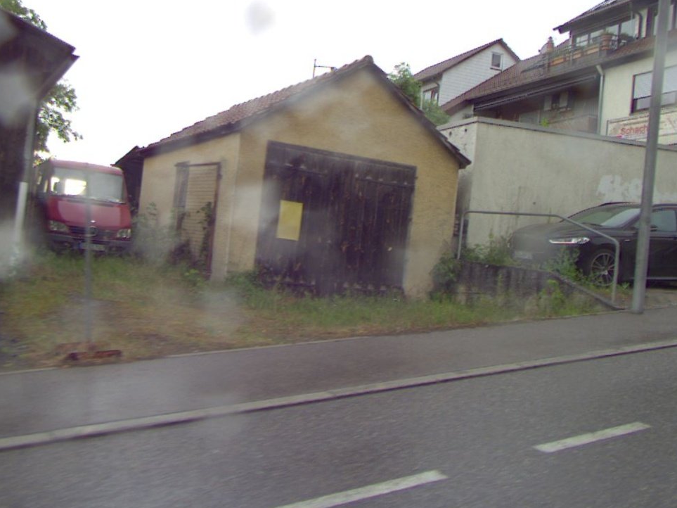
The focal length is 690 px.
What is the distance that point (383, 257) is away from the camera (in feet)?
42.6

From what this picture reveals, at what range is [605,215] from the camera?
14820mm

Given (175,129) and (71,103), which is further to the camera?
(71,103)

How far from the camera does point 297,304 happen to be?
1068 centimetres

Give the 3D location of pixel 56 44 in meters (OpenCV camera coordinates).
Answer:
(-4.41, -3.15, 10.18)

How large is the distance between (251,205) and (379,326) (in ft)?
13.7

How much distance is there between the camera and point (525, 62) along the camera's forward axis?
114 feet

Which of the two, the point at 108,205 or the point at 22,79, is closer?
the point at 22,79

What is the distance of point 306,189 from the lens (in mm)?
12051

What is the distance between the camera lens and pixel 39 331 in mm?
6990

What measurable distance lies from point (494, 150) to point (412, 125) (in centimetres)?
197

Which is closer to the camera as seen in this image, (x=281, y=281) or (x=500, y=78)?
(x=281, y=281)

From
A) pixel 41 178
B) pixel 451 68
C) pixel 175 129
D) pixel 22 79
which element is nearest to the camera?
pixel 22 79

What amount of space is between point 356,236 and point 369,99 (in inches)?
93.3

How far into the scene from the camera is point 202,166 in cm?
1239

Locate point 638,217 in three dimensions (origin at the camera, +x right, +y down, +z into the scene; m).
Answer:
(4.13, -0.52, 10.47)

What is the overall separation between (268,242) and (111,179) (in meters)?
5.62

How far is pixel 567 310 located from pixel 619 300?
139cm

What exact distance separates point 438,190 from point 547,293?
3022mm

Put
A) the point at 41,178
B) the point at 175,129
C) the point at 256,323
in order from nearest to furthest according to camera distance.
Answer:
1. the point at 256,323
2. the point at 41,178
3. the point at 175,129

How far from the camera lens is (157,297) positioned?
10.3 m

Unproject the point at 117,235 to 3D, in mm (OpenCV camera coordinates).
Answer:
(-4509, -345, 13610)

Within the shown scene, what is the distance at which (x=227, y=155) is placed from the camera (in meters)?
11.5
